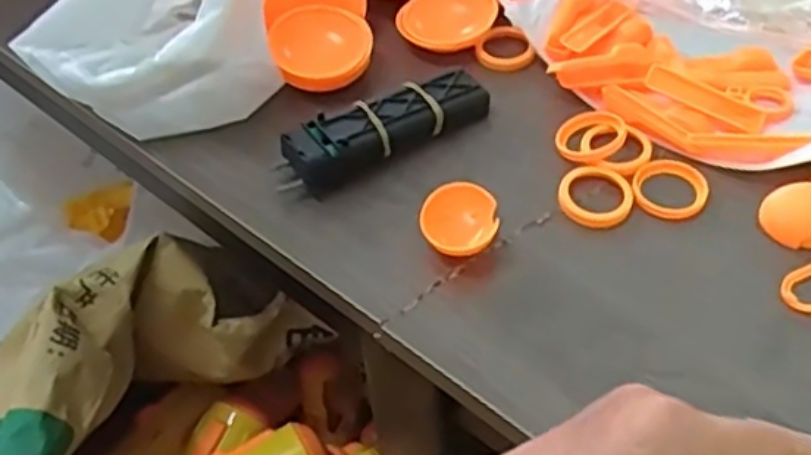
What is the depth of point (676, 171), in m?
0.41
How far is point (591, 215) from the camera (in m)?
0.41
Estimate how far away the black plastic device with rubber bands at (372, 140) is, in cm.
43.7
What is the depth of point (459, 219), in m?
0.38
